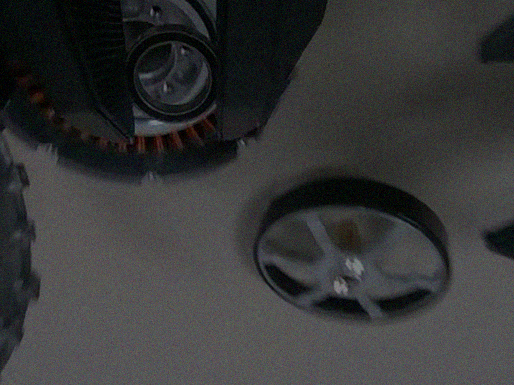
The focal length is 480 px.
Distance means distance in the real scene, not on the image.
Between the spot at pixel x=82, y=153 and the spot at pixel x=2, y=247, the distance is 44 millimetres.
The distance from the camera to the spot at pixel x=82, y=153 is 155 millimetres.
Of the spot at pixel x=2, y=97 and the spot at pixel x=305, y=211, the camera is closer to the spot at pixel x=2, y=97.
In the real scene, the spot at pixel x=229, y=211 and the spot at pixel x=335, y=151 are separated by 54 millimetres, point to point.
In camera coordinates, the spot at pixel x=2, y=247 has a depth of 123 millimetres.
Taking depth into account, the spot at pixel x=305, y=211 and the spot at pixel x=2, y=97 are 116 millimetres apart.
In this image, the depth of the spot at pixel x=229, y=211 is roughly 212 millimetres.
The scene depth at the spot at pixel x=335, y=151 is 196 millimetres.
